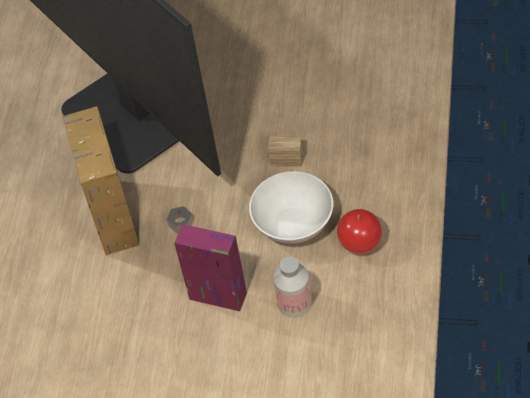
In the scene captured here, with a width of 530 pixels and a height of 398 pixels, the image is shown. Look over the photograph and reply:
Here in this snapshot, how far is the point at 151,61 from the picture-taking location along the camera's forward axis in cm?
209.4

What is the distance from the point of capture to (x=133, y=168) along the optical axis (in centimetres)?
231.6

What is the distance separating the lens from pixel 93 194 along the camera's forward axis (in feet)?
6.851

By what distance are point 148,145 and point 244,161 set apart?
0.177m

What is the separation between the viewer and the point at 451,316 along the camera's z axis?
9.951ft

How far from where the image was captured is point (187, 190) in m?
2.288

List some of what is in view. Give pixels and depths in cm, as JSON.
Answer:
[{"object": "bottle", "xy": [292, 288], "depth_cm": 205.1}, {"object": "block", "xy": [286, 151], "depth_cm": 226.4}]

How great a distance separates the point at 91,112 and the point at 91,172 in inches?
4.85

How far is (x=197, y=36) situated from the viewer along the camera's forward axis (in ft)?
8.207

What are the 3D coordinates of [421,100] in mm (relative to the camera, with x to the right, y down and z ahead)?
(282, -176, 2356)

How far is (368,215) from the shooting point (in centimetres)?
214.0

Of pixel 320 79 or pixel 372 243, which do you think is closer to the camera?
pixel 372 243

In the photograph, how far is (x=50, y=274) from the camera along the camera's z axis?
2.211 m

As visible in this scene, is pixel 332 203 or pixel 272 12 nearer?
pixel 332 203

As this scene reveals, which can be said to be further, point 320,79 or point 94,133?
point 320,79

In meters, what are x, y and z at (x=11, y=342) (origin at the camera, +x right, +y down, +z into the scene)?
(-0.414, 0.233, 2.140)

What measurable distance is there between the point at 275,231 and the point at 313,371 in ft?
0.890

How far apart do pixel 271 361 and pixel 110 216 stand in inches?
13.93
